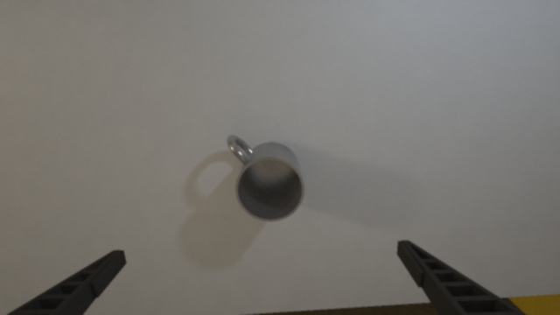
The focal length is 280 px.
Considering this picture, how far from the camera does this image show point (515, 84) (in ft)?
1.241

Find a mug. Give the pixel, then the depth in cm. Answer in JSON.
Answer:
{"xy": [268, 179], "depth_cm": 40.7}

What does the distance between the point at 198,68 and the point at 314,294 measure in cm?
38.9

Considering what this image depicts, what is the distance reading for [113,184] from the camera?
411 millimetres

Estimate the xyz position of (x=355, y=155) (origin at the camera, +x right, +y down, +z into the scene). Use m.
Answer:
(0.107, -0.003, 0.403)

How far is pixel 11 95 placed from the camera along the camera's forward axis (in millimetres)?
377

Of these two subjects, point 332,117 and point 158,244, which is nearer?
point 332,117

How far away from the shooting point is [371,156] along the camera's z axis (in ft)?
1.323

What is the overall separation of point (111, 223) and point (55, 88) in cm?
20.2

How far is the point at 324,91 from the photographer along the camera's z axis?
0.379 m

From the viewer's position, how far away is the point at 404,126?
0.392 metres

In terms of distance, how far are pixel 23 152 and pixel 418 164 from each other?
0.558m

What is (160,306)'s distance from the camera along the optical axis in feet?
1.541

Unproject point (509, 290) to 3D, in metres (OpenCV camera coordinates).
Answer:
(0.377, 0.219, 0.467)

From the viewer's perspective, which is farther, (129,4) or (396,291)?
(396,291)

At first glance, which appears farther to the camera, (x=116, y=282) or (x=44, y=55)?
(x=116, y=282)

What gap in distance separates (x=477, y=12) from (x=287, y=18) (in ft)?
0.777

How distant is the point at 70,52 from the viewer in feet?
1.190
